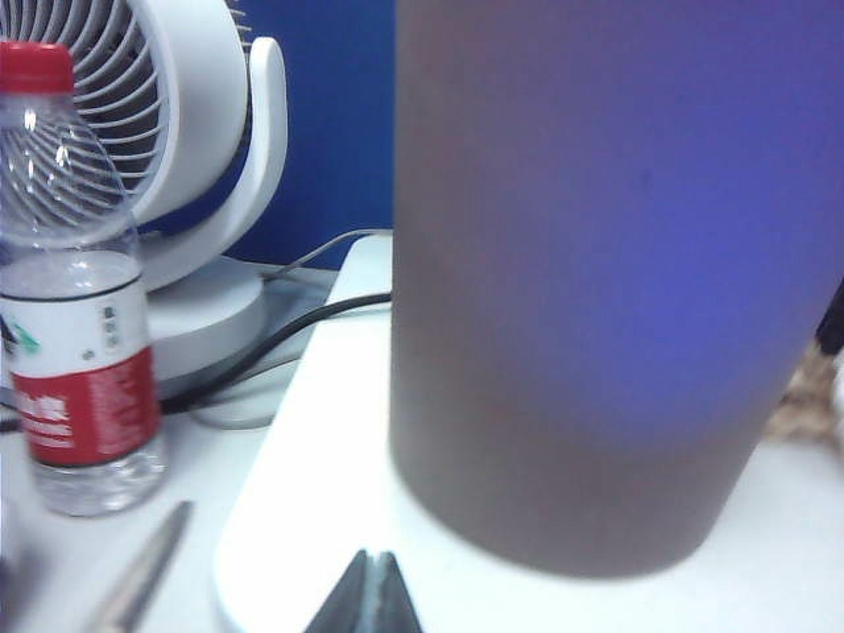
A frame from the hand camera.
Question: Suppose the camera were aimed squarely at the white fan seen at x=186, y=132. Which way, left or right, should it pan to center the trash can seen at x=607, y=292?
[1] left
[2] right
Answer: [2] right

Question: Would the trash can seen at x=607, y=292 survive a crop that discards everything to the right of the gripper?
[1] no
[2] yes
Answer: [1] no

Question: Measuring distance in pixels from the image's bottom edge, which of the trash can seen at x=607, y=292 or the white fan seen at x=186, y=132 is farther?
[1] the white fan
[2] the trash can
Answer: [1] the white fan

Question: If they were matching objects, which would take up fewer pixels in this wrist-camera shot, the trash can seen at x=607, y=292 or the white fan seen at x=186, y=132?
[1] the white fan
[2] the trash can
Answer: [1] the white fan

Question: If this picture were rotated 90 degrees counterclockwise, which of the trash can seen at x=607, y=292 or the white fan seen at x=186, y=132 would be further left?
[1] the white fan
[2] the trash can
Answer: [1] the white fan

